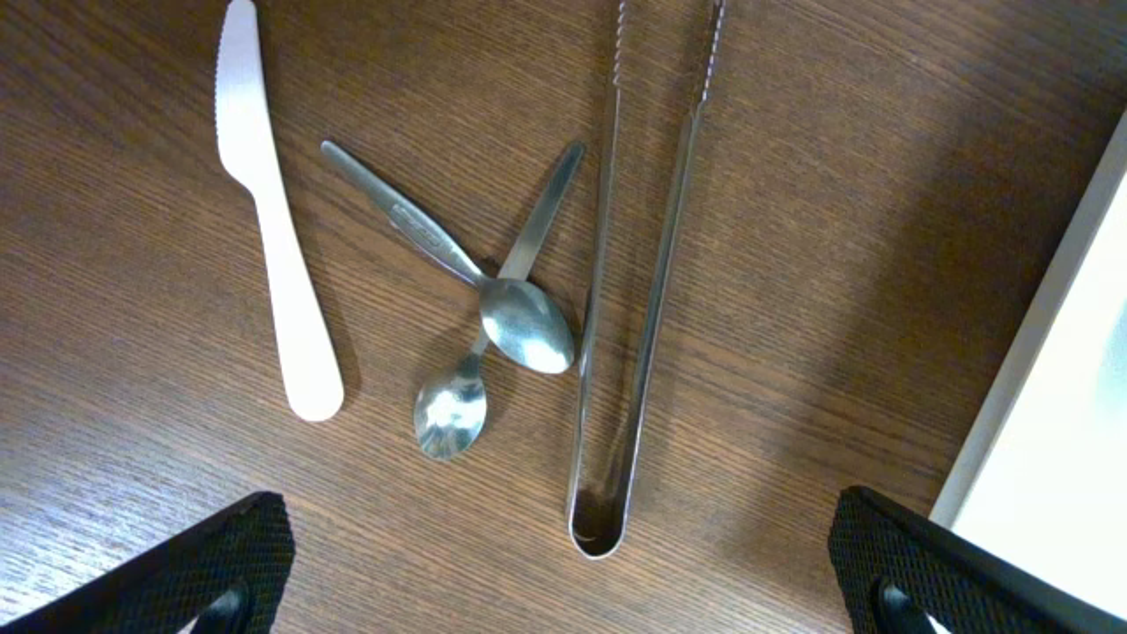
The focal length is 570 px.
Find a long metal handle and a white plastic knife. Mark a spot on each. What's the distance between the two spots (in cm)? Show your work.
Long metal handle: at (409, 217), depth ≈ 23.0 cm
White plastic knife: at (249, 155), depth ≈ 22.7 cm
Difference across the image ≈ 6.8 cm
Depth difference = 23.0 - 22.7 = 0.3 cm
Distance = √(difference across the image² + depth difference²) = √(6.8² + 0.3²) = 6.8 cm
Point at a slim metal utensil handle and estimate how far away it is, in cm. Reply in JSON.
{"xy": [596, 545], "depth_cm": 23.0}
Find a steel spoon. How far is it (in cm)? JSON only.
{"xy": [522, 317], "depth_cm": 22.1}
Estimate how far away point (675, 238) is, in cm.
23.5
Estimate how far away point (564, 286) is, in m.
0.233
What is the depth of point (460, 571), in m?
0.228
